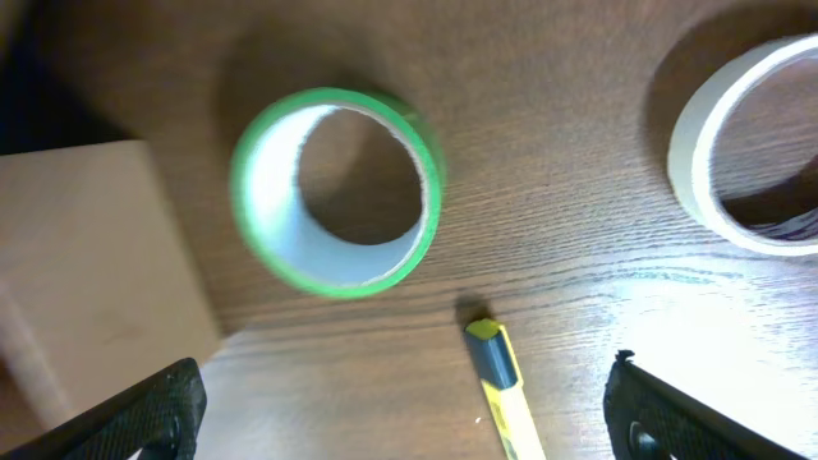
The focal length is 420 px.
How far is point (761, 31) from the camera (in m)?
0.178
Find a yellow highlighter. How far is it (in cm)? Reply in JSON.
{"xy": [487, 337], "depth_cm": 22.0}
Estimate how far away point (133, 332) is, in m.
0.207
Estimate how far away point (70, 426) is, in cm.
6.4
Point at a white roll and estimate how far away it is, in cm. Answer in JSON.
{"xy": [787, 238], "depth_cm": 18.7}
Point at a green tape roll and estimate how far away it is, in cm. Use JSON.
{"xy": [334, 267], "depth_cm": 20.6}
